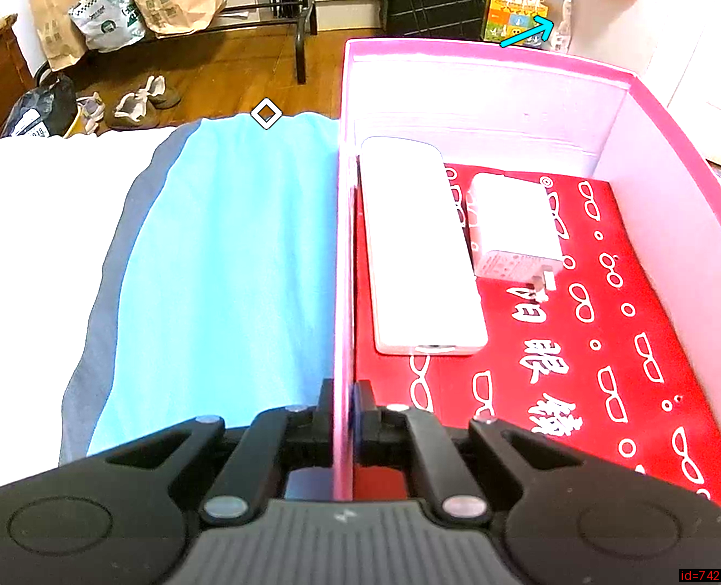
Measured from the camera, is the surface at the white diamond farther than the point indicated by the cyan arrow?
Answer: no
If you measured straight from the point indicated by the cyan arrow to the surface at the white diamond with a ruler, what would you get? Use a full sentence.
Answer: As the crow flies, the point indicated by the cyan arrow to the surface at the white diamond is 48.3 inches.
